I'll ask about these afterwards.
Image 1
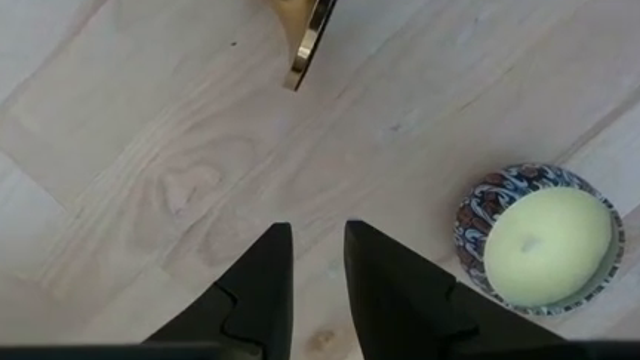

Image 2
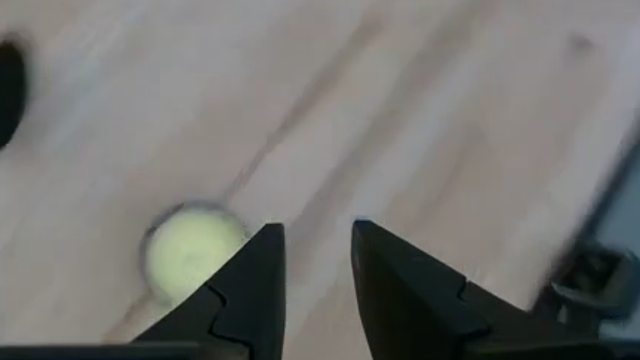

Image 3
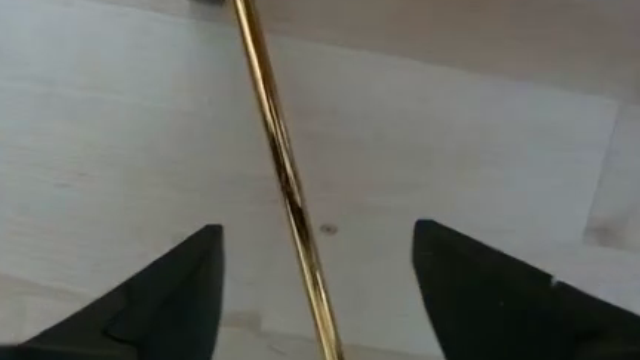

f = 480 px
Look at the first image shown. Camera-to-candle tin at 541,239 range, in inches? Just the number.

8.3

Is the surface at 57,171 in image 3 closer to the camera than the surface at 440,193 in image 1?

Yes.

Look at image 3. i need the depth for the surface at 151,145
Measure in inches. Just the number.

5.6

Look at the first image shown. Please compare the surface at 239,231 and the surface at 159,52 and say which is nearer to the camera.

surface at 159,52

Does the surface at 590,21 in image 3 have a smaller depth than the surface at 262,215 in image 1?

Yes.

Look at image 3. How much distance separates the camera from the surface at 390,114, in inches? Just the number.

5.9

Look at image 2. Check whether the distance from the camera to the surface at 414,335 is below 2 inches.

No.

